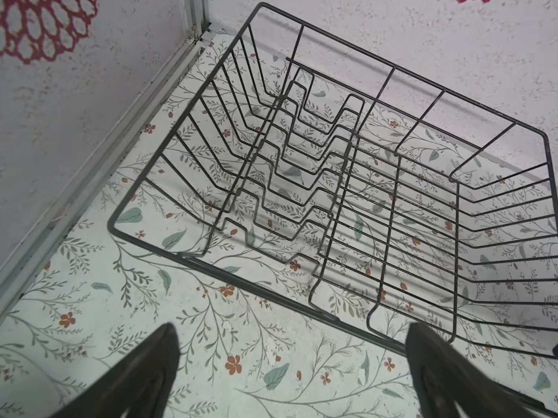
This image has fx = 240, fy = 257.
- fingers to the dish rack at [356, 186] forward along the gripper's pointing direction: 30.3 cm
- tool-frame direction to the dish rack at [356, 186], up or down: down
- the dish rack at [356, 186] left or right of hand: right
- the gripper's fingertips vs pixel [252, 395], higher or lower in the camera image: higher
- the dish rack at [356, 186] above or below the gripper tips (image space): above
